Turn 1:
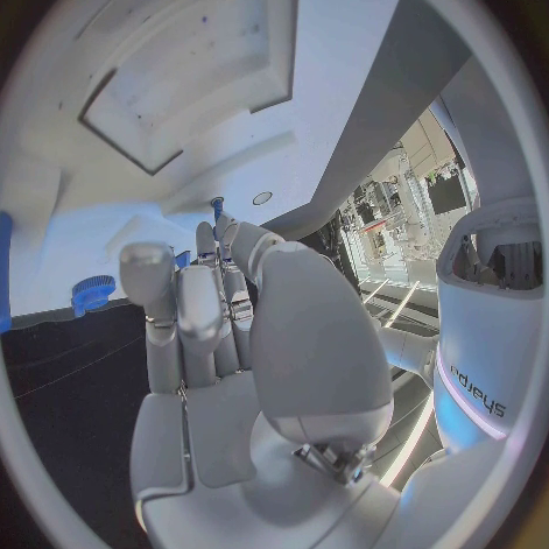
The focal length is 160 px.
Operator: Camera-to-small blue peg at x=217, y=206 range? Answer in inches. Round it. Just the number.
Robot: 5
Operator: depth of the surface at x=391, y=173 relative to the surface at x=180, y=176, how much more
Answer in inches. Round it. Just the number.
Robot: 66
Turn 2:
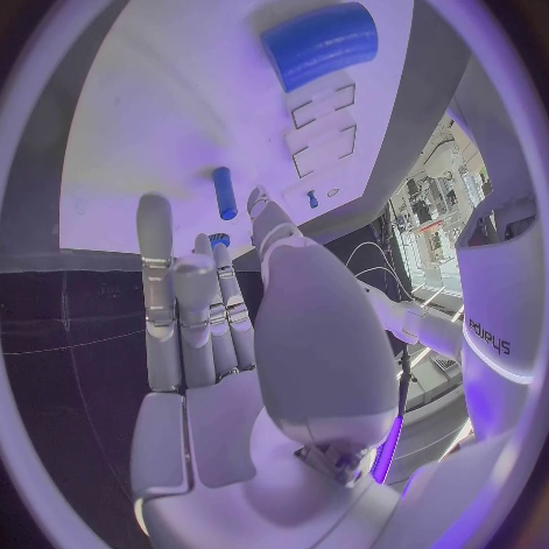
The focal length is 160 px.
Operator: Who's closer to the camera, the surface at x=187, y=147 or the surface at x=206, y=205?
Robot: surface at x=187, y=147
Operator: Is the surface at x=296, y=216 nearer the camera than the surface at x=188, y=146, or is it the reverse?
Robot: surface at x=188, y=146
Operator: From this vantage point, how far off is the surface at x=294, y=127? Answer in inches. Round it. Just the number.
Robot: 5
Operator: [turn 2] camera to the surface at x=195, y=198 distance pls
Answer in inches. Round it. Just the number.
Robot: 6
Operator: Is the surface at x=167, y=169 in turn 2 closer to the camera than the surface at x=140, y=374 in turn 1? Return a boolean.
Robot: True
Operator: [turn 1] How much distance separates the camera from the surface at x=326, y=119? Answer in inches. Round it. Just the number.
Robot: 4
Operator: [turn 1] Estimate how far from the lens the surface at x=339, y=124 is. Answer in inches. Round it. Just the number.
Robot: 4
